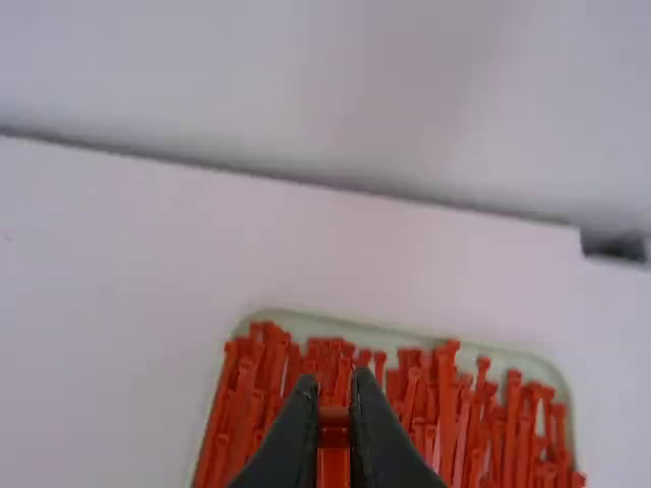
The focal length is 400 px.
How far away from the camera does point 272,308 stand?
1.044ft

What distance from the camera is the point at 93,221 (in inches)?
13.86

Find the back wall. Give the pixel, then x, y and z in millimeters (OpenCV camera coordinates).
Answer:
(305,81), at (-22, -125, 298)

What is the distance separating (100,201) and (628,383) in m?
0.476

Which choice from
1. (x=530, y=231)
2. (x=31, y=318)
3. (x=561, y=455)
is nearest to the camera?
(x=561, y=455)

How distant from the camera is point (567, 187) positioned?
0.352 meters

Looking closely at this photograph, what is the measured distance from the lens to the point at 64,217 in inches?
13.87

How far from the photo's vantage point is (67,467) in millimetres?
272

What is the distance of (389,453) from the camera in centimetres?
5.8

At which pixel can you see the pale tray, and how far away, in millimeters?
(404, 336), 318 millimeters

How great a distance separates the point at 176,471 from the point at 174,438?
0.021 metres

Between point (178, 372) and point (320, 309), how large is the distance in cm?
11.9

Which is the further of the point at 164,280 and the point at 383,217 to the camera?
the point at 383,217

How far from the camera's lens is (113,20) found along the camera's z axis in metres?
0.277

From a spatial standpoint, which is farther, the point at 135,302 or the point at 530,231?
the point at 530,231

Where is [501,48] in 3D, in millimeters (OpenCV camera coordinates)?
(106, -127, 249)

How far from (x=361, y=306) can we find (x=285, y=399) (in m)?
0.095

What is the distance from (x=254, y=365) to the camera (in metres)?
0.296

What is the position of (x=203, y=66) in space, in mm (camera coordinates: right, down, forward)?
(-99, -138, 300)
